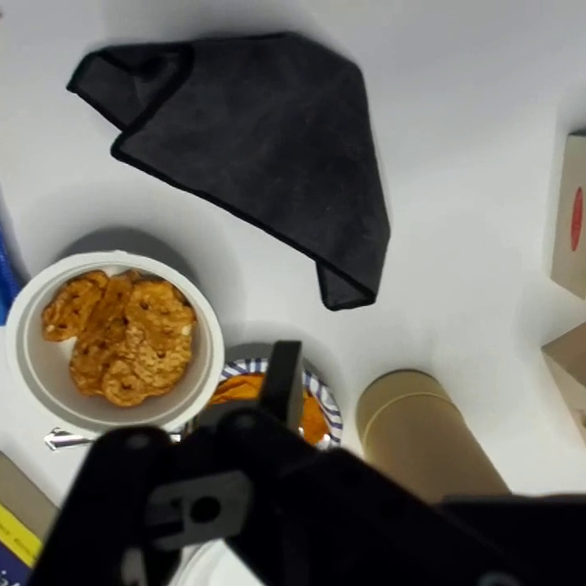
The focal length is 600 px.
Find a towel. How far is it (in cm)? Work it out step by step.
Pixel: (260, 146)
Opposite edges: (140, 44), (388, 219)
Span in the image = sqrt((388 - 140)**2 + (219 - 44)**2) = 304 px
Actual span ~ 22.6 cm
Distance from the camera = focal length * actual span / span in the image = 600 * 22.6 / 304 = 44.6 cm
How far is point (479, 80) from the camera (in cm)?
48.6
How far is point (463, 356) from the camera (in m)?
0.567
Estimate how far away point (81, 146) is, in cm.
45.2
